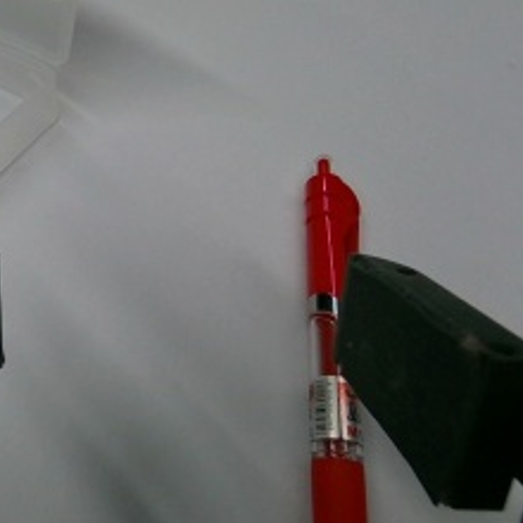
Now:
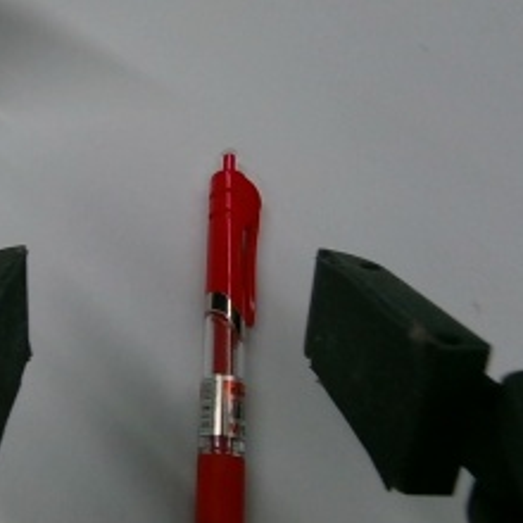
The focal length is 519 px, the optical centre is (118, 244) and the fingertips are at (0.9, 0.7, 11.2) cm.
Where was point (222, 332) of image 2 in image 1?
[330, 333]
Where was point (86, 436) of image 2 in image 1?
[187, 436]
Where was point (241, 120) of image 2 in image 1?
[332, 130]
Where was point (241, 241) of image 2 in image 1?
[342, 244]
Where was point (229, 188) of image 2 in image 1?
[325, 192]
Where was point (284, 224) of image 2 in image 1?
[382, 230]
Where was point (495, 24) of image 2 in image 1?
out of view
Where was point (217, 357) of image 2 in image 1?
[326, 359]
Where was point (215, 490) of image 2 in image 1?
[333, 496]
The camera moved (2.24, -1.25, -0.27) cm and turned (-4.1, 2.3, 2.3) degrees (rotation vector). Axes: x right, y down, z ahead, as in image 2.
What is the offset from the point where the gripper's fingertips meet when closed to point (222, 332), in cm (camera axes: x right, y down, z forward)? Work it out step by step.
Match in image 1: (330, 333)
Lens distortion: small
Without the rotation = (330, 333) rotated by (4.1, -2.3, -2.3) degrees = (307, 286)
Parallax in x = 307 - 222 = 85 px
Pixels from centre = 307 - 118 = 189 px
Depth = (focal length · move right - pixels from centre · move ahead) / parallax = (519 · 2.24 - 189 · (-0.27)) / 85 = (1162.56 - (-51.03)) / 85 = 1213.59 / 85 = 14.3 cm
Right of the camera = (x - centre x) · depth / focal length = (222 - 118) · 14.3 / 519 = 2.9 cm
Down from the camera = (y - centre y) · depth / focal length = (332 - 244) · 14.3 / 519 = 2.4 cm
Offset = (right, down, depth) - fingertips = (2.9, 2.4, 14.3) - (0.9, 0.7, 11.2) = (2.0, 1.7, 3.1) cm
Between the fingers? no
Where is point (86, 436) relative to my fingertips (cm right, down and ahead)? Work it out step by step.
Match in image 1: (187, 436)
Lens distortion: small
Without the rotation = (187, 436) rotated by (4.1, -2.3, -2.3) degrees = (171, 392)
Parallax in x = 171 - 86 = 85 px
Pixels from centre = 171 - 118 = 53 px
Depth = (focal length · move right - pixels from centre · move ahead) / parallax = (519 · 2.24 - 53 · (-0.27)) / 85 = (1162.56 - (-14.31)) / 85 = 1176.87 / 85 = 13.8 cm
Right of the camera = (x - centre x) · depth / focal length = (86 - 118) · 13.8 / 519 = -0.9 cm
Down from the camera = (y - centre y) · depth / focal length = (436 - 244) · 13.8 / 519 = 5.1 cm
Offset = (right, down, depth) - fingertips = (-0.9, 5.1, 13.8) - (0.9, 0.7, 11.2) = (-1.8, 4.4, 2.6) cm
Between the fingers? no
